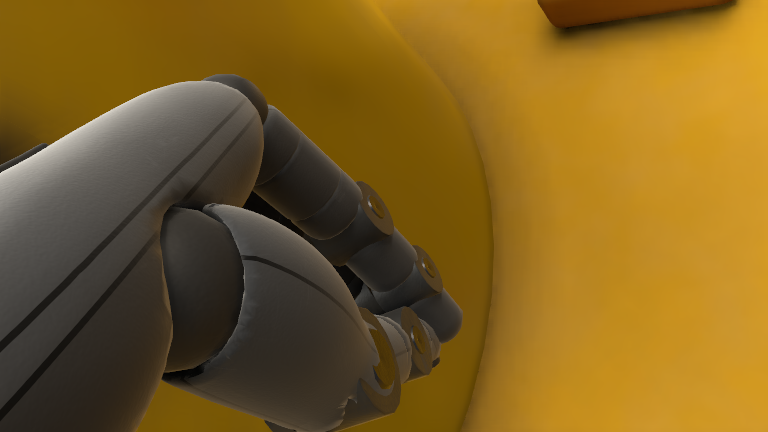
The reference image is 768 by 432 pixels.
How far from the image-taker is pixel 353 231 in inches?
6.16

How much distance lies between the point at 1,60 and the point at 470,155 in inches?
10.48

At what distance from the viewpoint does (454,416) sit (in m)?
0.31

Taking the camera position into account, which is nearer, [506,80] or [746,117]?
[746,117]

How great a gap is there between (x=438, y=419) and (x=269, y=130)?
21.3cm

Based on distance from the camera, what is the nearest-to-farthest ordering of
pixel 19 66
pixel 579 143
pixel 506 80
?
pixel 19 66
pixel 579 143
pixel 506 80

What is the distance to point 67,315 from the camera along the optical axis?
0.06m

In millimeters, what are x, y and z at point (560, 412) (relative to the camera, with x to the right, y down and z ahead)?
(86, 96, 294)

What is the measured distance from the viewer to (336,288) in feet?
0.34

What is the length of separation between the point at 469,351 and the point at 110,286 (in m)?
0.27

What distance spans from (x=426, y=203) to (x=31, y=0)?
189 millimetres

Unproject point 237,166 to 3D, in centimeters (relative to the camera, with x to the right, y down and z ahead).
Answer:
(-2.6, -0.9, 10.9)

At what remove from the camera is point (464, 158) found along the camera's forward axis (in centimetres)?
35.7

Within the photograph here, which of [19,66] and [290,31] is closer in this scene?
[19,66]

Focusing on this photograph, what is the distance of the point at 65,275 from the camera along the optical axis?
0.216 feet

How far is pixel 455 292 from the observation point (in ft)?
1.02

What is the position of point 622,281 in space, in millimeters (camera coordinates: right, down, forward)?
(120, 33, 302)

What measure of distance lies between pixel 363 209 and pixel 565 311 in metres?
0.20

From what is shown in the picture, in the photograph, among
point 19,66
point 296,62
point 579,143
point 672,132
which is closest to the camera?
point 19,66

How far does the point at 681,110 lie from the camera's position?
0.32 meters

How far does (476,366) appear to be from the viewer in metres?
0.33

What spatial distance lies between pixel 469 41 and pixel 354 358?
37.5cm

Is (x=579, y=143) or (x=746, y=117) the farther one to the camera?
(x=579, y=143)
